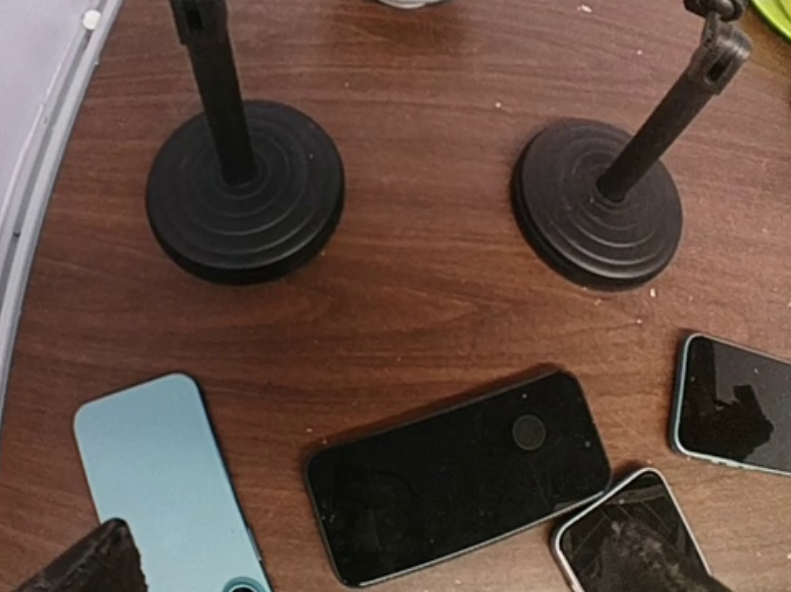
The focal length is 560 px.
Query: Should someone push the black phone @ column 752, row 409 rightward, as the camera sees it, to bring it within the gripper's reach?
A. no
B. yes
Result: A. no
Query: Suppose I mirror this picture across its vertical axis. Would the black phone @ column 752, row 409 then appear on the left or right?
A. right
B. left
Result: B. left
